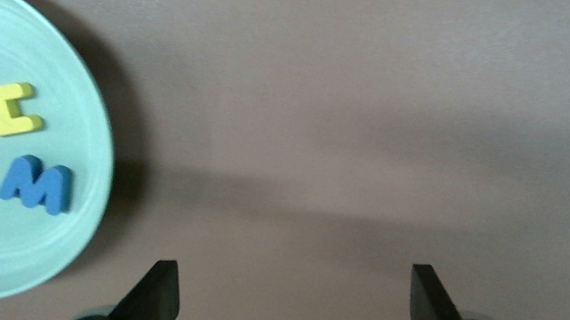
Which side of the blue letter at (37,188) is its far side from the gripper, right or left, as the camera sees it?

left

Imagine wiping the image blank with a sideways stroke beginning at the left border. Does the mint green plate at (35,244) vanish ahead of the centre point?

yes

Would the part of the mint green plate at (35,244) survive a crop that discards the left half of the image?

no

